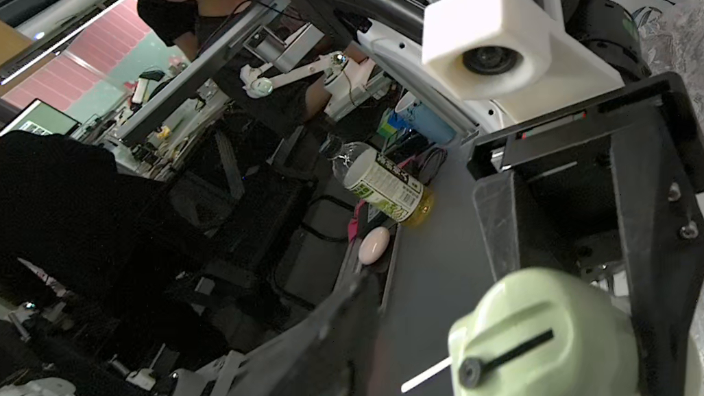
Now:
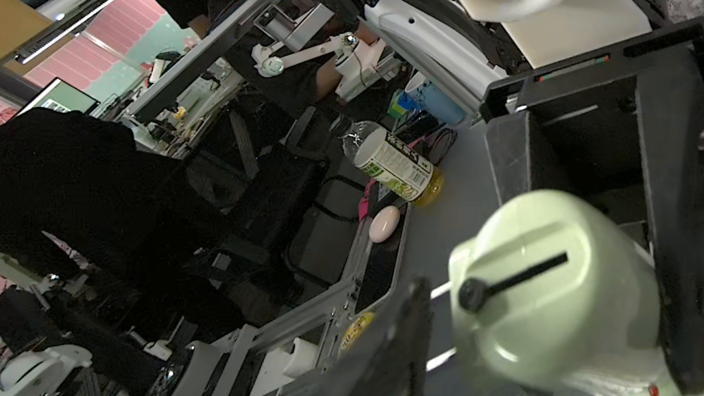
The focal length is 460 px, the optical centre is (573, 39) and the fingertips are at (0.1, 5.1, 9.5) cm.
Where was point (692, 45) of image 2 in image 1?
[660, 100]
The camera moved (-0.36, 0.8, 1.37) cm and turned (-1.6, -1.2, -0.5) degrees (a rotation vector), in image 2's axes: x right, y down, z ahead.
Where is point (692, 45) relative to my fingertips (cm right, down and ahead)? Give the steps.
Match in image 1: (660, 100)
Lens distortion: small, but non-square pixels can throw off triangulation
Depth ≈ 16.8 cm
Right of the camera = (x − centre x) × depth / focal length = (692 − 573) × 16.8 / 460 = 4.3 cm
Down from the camera = (y − centre y) × depth / focal length = (45 − 39) × 16.8 / 460 = 0.2 cm
Offset = (right, down, depth) − fingertips = (4.3, 0.2, 16.8) − (0.1, 5.1, 9.5) = (4.2, -4.9, 7.3) cm
Is that point where the fingertips would close? no
